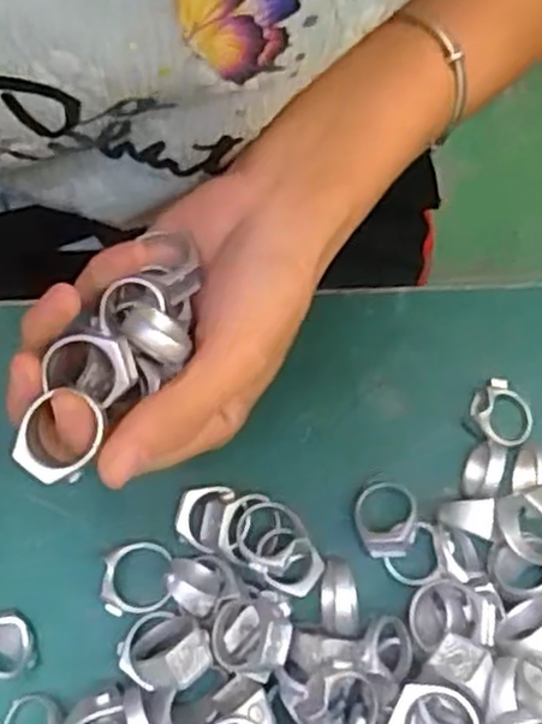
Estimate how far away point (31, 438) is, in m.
0.232
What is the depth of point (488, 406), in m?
0.305
